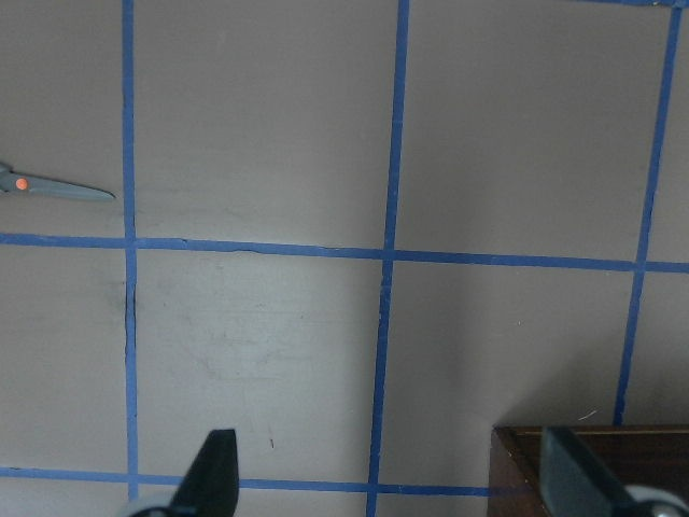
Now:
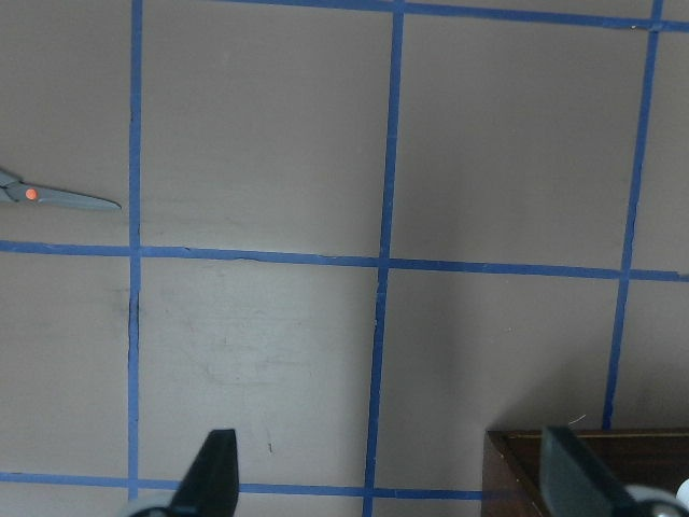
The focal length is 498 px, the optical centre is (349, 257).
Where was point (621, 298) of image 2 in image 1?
[636, 291]
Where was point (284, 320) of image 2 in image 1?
[285, 314]
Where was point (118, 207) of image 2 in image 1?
[112, 197]
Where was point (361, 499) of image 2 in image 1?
[364, 495]
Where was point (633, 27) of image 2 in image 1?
[655, 4]
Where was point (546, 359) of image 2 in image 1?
[556, 353]
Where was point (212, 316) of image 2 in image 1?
[211, 309]
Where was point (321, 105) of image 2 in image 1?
[322, 88]
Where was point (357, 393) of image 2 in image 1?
[361, 388]
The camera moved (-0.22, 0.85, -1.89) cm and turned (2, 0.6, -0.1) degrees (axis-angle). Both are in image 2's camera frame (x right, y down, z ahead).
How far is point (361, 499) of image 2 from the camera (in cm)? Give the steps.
Match in image 1: (364, 495)
Lens distortion: small
Corrected for the turn = (364, 495) rotated by (-2, -0.6, 0.1) degrees = (359, 517)
Parallax in y = 517 − 499 = 18 px
Pixels from centre = 517 − 257 = 260 px
Depth = (focal length × move down − pixels from centre × move ahead) ÷ parallax = (498 × 0.85 − 260 × (-1.89)) ÷ 18 = (423.3 − (-491.4)) ÷ 18 = 914.7 ÷ 18 = 50.8 cm
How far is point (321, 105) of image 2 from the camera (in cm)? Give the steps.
Match in image 1: (322, 88)
Lens distortion: small
Corrected for the turn = (322, 88) rotated by (-2, -0.6, 0.1) degrees = (317, 107)
Parallax in x = 317 − 321 = -4 px, too small to triangulate
Depth by eye ≈ 47.3 cm
